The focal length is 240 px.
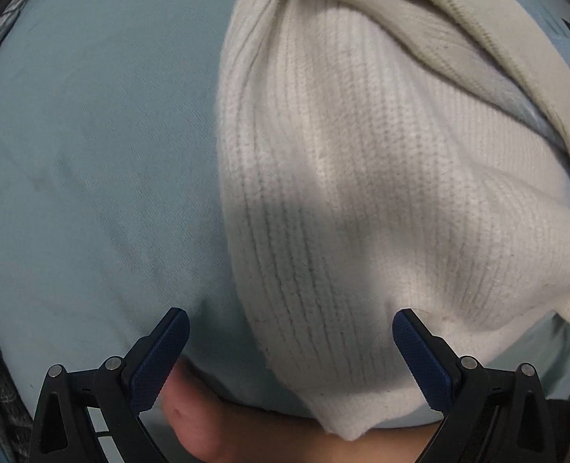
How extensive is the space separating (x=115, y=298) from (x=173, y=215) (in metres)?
0.06

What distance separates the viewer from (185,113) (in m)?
0.10

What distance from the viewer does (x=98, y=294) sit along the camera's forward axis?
4.22 inches

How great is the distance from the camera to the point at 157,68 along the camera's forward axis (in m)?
0.10

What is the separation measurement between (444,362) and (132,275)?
0.14 metres

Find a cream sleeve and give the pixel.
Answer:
(498,55)

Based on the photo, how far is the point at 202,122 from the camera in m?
0.10

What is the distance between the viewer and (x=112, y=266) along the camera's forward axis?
0.10 m

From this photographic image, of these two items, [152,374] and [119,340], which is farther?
[119,340]

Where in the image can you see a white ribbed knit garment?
(359, 186)

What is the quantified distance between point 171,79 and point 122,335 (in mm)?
143

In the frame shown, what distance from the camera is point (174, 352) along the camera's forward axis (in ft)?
0.28

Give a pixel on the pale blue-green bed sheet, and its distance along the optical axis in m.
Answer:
[89,162], 0.098 m

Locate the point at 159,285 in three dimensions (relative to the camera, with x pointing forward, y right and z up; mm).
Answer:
(106, -61, -26)

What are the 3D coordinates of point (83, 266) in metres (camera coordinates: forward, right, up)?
(0.104, -0.115, -0.019)

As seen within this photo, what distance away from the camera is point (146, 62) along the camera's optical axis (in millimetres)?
94

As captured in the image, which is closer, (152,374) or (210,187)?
(152,374)

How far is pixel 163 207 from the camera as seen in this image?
0.331ft
